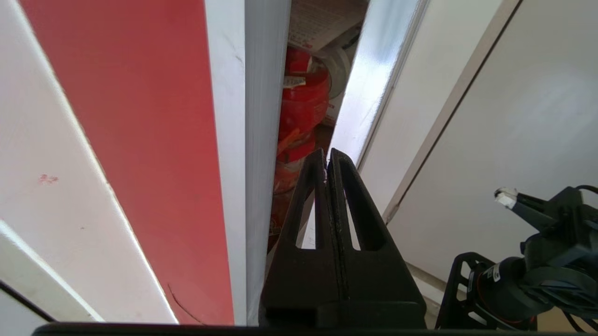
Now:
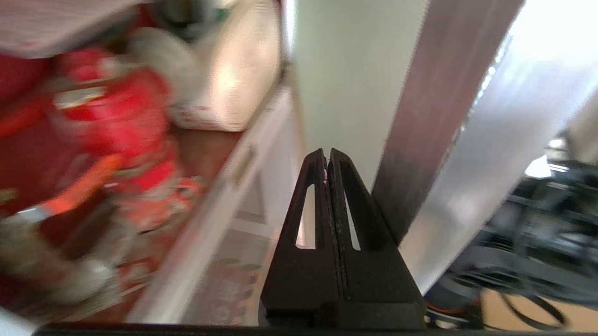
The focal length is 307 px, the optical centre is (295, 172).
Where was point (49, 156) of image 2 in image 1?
hidden
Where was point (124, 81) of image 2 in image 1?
[318, 77]
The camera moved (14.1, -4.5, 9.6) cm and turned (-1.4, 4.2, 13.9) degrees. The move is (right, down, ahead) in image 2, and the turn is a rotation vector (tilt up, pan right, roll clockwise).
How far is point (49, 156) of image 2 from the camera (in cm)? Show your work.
Same point in image 1: hidden, so can't triangulate
Depth by eye ≈ 33.9 cm
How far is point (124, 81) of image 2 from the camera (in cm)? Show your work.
Same point in image 1: (318, 77)
Lens distortion: small
Corrected for the turn = (318, 77) rotated by (1.4, -4.2, -13.9) degrees = (271, 69)
Disparity in x = 271 − 124 = 147 px
Pixels from centre = 271 − 295 = -24 px
Depth = (focal length × move right − pixels from centre × move ahead) ÷ disparity = (307 × 14.1 − (-24) × 9.6) ÷ 147 = (4328.7 − (-230.4)) ÷ 147 = 4559.1 ÷ 147 = 31.0 cm
